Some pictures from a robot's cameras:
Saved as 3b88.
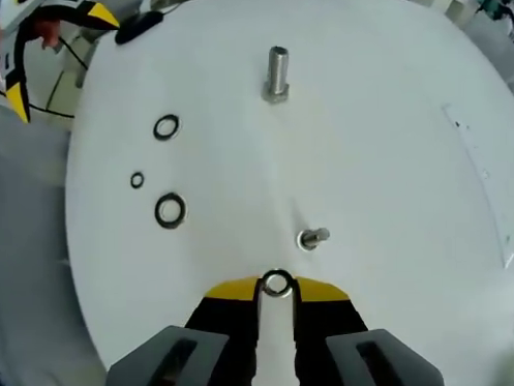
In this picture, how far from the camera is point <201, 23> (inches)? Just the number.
11.6
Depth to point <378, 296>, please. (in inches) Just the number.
6.7
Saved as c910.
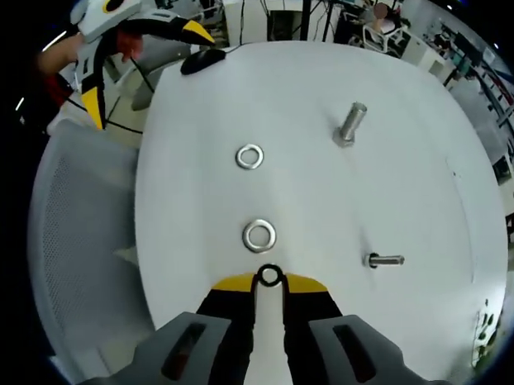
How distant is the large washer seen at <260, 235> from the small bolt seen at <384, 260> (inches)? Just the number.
5.1
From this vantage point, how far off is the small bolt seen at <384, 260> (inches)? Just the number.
5.0
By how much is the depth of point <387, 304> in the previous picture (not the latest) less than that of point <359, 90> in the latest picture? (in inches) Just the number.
3.4
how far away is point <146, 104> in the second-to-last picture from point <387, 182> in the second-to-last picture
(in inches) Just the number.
11.9
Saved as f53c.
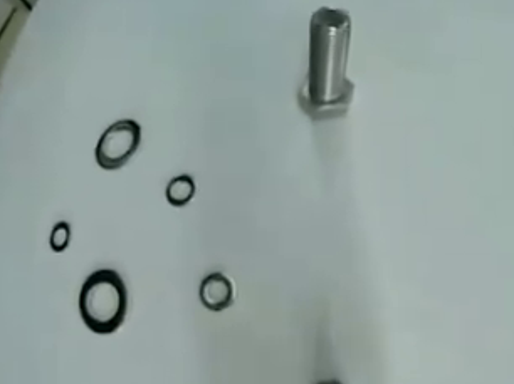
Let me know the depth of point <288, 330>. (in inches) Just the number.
6.3
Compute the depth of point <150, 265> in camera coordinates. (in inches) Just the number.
7.2
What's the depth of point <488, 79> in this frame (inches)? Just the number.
8.0
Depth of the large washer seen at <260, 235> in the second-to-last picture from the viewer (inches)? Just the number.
7.0
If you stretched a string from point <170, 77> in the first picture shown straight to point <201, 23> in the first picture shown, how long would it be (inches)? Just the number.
5.9
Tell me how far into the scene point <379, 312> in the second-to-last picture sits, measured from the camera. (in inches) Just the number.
5.2
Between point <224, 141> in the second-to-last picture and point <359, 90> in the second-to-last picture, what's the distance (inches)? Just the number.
10.9
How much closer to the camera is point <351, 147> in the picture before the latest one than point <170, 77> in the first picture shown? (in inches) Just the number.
1.8
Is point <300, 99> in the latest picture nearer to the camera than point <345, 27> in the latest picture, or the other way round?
point <345, 27> in the latest picture
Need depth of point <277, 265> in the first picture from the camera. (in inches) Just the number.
7.3
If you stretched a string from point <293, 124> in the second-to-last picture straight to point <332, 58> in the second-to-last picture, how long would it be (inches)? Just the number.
11.0
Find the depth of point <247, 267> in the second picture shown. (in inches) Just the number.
6.6
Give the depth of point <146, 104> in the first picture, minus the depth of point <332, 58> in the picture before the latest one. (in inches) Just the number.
-2.5
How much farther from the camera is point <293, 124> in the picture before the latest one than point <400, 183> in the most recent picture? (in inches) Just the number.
1.8
